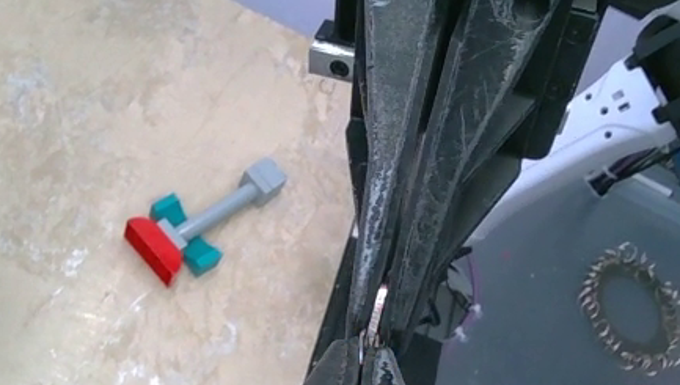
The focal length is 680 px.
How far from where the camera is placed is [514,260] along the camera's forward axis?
76.4 cm

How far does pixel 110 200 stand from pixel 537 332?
463 millimetres

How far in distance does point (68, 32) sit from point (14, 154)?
0.504 ft

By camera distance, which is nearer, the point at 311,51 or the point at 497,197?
the point at 497,197

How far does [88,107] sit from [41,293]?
0.196 meters

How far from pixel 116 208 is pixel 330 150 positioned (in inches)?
9.34

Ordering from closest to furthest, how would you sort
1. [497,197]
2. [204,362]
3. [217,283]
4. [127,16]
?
[497,197] → [204,362] → [217,283] → [127,16]

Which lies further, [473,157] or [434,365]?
[434,365]

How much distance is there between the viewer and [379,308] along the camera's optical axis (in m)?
0.145

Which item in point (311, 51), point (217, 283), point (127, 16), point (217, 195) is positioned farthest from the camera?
point (127, 16)

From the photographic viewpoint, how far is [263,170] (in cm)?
68.1

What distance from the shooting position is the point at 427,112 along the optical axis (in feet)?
0.483

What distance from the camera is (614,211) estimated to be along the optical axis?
86.2 centimetres

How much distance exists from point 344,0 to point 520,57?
0.226 ft

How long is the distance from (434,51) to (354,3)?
56mm

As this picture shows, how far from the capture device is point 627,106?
491 millimetres

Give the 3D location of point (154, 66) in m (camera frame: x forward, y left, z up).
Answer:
(0.736, 0.192, 0.130)

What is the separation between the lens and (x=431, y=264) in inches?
5.81

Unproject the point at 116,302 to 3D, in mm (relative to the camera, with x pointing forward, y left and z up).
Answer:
(601, 193, -97)

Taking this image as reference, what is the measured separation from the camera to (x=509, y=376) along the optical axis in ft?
2.253

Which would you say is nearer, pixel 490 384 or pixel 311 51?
pixel 311 51

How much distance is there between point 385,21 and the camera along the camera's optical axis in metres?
0.148

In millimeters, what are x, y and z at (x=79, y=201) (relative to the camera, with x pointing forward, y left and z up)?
(634, 235, -10)
